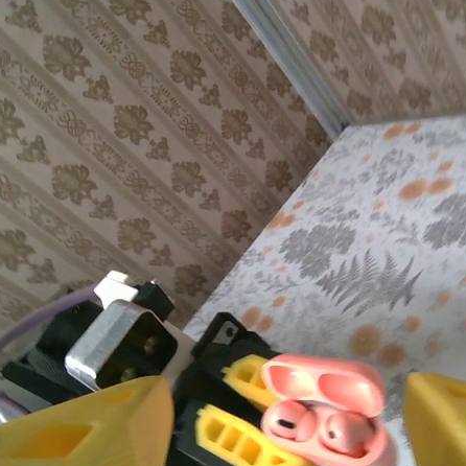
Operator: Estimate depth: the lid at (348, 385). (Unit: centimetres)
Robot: The camera is 16.7 centimetres from the lid at (348, 385).
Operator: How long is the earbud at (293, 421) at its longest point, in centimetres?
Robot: It's 2.3 centimetres long.
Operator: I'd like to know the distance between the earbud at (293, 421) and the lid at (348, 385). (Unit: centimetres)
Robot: It's about 3.1 centimetres.
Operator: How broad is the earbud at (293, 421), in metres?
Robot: Roughly 0.016 metres.
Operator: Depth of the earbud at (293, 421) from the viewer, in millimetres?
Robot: It's about 176 millimetres away.
